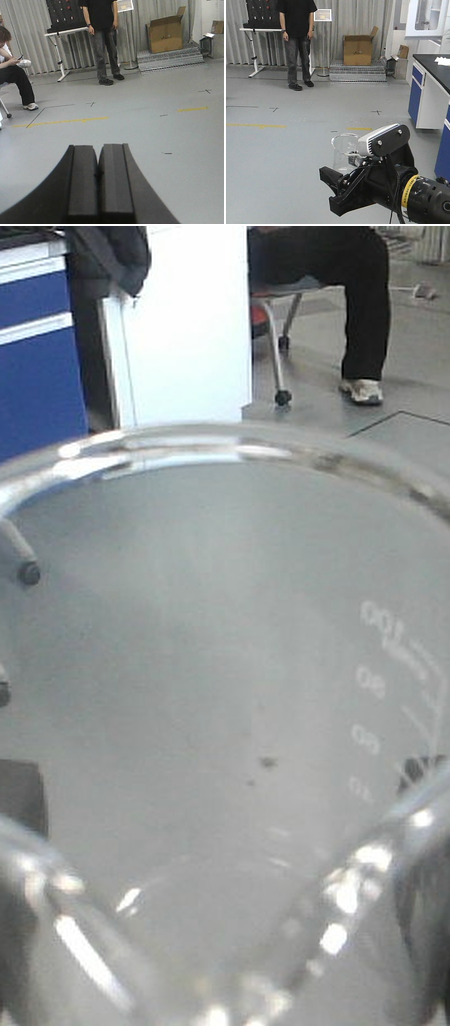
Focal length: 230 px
Relative to the point at column 97, row 34, how far back does the point at column 209, row 16 sit?
The point at column 209, row 16 is 0.90m farther back.
Checking: how far is the point at column 93, row 164 from the point at column 165, row 107?
Estimated: 2.31m.
The point at column 58, row 137 to the point at column 165, row 209, how far?
It comes to 2.12m.
How far does the camera sit from the point at column 22, row 112?
Estimated at 2.86m.
Say the depth of the point at column 58, row 137.
That's 2.13m.
Identify the one closer to the camera: the point at column 165, row 107 or the point at column 93, row 164.
The point at column 93, row 164 is in front.
How far does the point at column 165, row 209 lie from the point of view of this shot?
The camera is 0.08m from the point at column 165, row 209.
